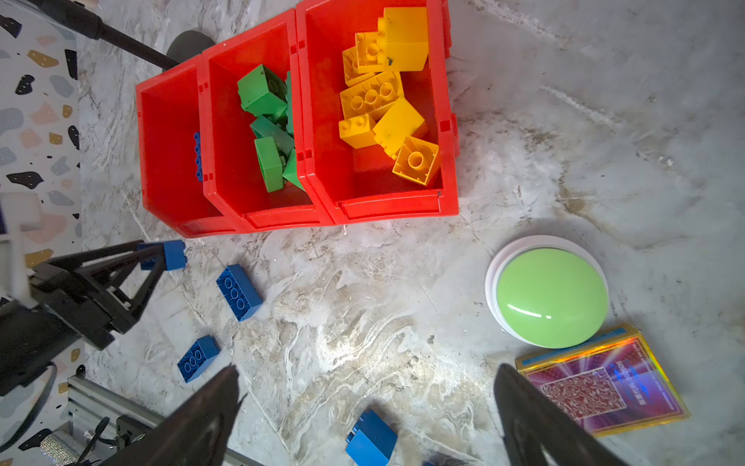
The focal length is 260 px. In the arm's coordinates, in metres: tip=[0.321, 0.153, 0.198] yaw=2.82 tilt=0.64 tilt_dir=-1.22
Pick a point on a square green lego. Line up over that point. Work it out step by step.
Square green lego: at (262, 89)
Spot straight below the gripper: (441, 288)
Error right in the image ≈ -0.176 m
Error up in the image ≈ 0.195 m
Image right, in the arm's axes = (cos(yaw), sin(yaw)) = (cos(2.82), sin(2.82)) = (-0.949, 0.316)
Image up, in the arm's axes = (-sin(yaw), cos(yaw)) = (-0.316, -0.949)
Move = error right × image right + error up × image up = -0.176 × (-0.949, 0.316) + 0.195 × (-0.316, -0.949) = (0.105, -0.241) m
Goal = tip + move = (0.321, 0.153) + (0.105, -0.241) = (0.426, -0.088) m
Distance to move = √(0.105² + (-0.241)²) = 0.263 m
Lined up before moving (within 0.02 m)? 0.263 ≥ 0.02, so no
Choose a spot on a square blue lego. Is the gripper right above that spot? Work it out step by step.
Square blue lego: at (234, 284)
Spot straight below the gripper: (441, 288)
Error right in the image ≈ -0.262 m
Error up in the image ≈ -0.009 m
Image right, in the arm's axes = (cos(yaw), sin(yaw)) = (cos(2.82), sin(2.82)) = (-0.949, 0.316)
Image up, in the arm's axes = (-sin(yaw), cos(yaw)) = (-0.316, -0.949)
Move = error right × image right + error up × image up = -0.262 × (-0.949, 0.316) + (-0.009) × (-0.316, -0.949) = (0.251, -0.074) m
Goal = tip + move = (0.321, 0.153) + (0.251, -0.074) = (0.572, 0.079) m
Distance to move = √(0.251² + (-0.074)²) = 0.262 m
Lined up (within 0.02 m)? 0.262 ≥ 0.02, so no
